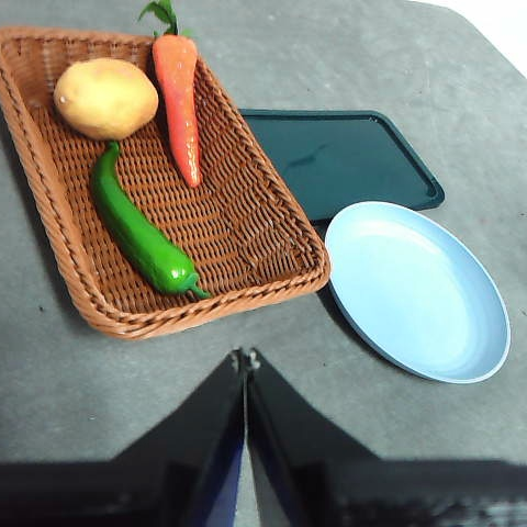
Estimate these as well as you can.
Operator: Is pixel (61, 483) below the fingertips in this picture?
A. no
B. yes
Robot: B. yes
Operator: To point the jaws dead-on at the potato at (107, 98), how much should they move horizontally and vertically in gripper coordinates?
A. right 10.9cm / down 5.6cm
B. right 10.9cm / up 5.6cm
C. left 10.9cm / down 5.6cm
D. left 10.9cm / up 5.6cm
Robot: D. left 10.9cm / up 5.6cm
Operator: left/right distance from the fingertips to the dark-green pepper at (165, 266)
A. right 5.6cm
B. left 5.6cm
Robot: B. left 5.6cm
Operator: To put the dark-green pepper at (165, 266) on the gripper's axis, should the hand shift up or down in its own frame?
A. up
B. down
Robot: B. down
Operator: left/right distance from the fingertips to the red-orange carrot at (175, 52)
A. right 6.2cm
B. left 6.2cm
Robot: B. left 6.2cm
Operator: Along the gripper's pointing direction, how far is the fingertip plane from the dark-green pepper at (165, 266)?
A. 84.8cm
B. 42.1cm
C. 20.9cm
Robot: C. 20.9cm
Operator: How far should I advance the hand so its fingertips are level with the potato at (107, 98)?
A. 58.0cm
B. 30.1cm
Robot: B. 30.1cm
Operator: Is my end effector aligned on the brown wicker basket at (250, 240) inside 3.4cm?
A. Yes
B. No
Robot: B. No
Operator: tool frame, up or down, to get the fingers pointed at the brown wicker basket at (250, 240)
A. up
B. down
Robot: B. down
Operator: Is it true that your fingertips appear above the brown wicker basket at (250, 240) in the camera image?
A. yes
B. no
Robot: B. no
